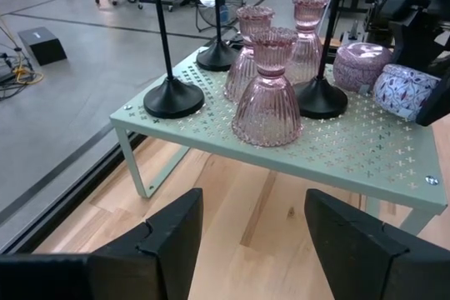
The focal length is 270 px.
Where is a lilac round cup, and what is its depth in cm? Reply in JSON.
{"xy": [361, 65], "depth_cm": 29.8}
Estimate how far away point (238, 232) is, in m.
0.338
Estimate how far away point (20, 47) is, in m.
3.008
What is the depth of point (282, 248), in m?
0.320
